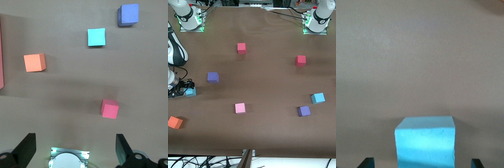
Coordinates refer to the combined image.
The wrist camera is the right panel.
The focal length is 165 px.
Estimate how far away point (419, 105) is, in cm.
21.7
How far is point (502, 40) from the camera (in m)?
0.20
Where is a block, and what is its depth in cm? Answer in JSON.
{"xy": [425, 148], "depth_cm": 16.6}
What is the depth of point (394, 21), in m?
0.20
